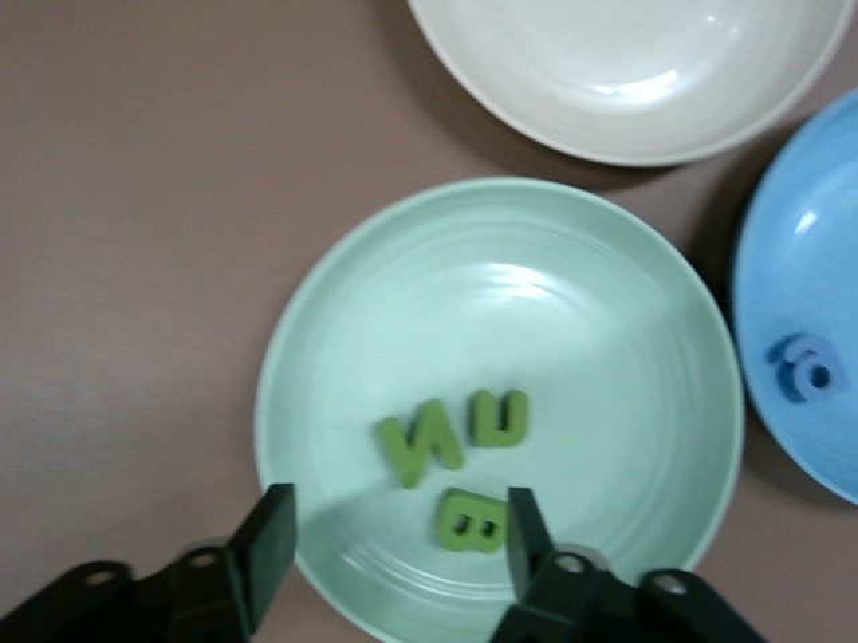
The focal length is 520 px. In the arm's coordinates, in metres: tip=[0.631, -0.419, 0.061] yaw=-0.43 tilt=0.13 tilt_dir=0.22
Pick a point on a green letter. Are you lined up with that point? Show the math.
Green letter: at (433, 432)
Going straight down, the gripper lands at: (395, 474)
Gap right in the picture ~ 0.016 m
Gap up in the picture ~ 0.017 m
Picture right, in the arm's axes = (cos(yaw), sin(yaw)) = (cos(-0.43), sin(-0.43)) = (0.909, -0.417)
Picture up, in the arm's axes = (-sin(yaw), cos(yaw)) = (0.417, 0.909)
Move = gap right * picture right + gap up * picture up = 0.016 * (0.909, -0.417) + 0.017 * (0.417, 0.909) = (0.022, 0.009) m
Target = tip + move = (0.631, -0.419) + (0.022, 0.009) = (0.653, -0.410) m
Length of the move = sqrt(0.022**2 + 0.009**2) = 0.024 m
Lined up (within 0.02 m)? 0.024 >= 0.02, so no
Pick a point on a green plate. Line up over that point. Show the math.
Green plate: at (499, 287)
Going straight down, the gripper lands at: (395, 474)
Gap right in the picture ~ 0.046 m
Gap up in the picture ~ 0.079 m
Picture right, in the arm's axes = (cos(yaw), sin(yaw)) = (cos(-0.43), sin(-0.43)) = (0.909, -0.417)
Picture up, in the arm's axes = (-sin(yaw), cos(yaw)) = (0.417, 0.909)
Move = gap right * picture right + gap up * picture up = 0.046 * (0.909, -0.417) + 0.079 * (0.417, 0.909) = (0.075, 0.053) m
Target = tip + move = (0.631, -0.419) + (0.075, 0.053) = (0.706, -0.366) m
Length of the move = sqrt(0.075**2 + 0.053**2) = 0.092 m
Already lined up (within 0.02 m)? 0.092 >= 0.02, so no
